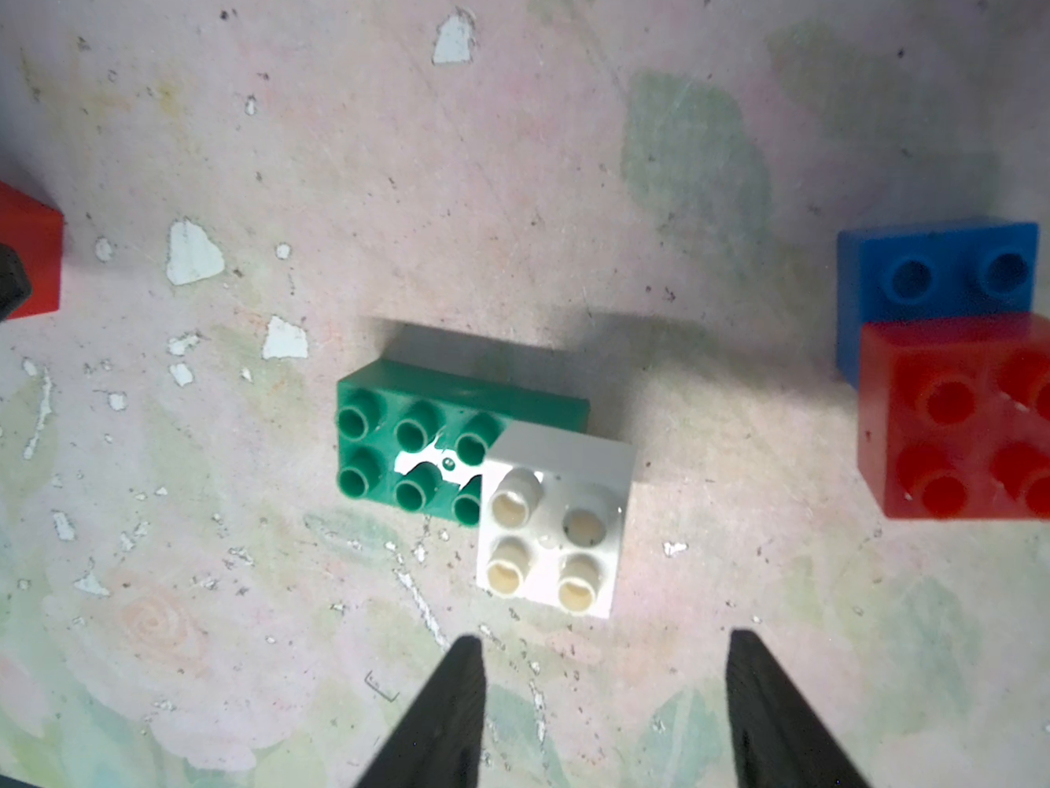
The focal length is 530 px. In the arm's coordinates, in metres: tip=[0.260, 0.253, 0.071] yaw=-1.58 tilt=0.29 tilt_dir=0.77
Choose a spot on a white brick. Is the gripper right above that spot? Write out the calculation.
White brick: pixel (555, 518)
Where the gripper would land: (607, 586)
Gap right in the image ≈ -0.011 m
Gap up in the image ≈ 0.013 m
Image right, in the arm's axes = (cos(yaw), sin(yaw)) = (cos(-1.58), sin(-1.58)) = (-0.009, -1.000)
Image up, in the arm's axes = (-sin(yaw), cos(yaw)) = (1.000, -0.009)
Move = gap right · image right + gap up · image up = -0.011 · (-0.009, -1.000) + 0.013 · (1.000, -0.009) = (0.013, 0.011) m
Target = tip + move = (0.260, 0.253) + (0.013, 0.011) = (0.273, 0.264) m
Length of the move = √(0.013² + 0.011²) = 0.017 m
Lined up (within 0.02 m)? 0.017 < 0.02, so yes
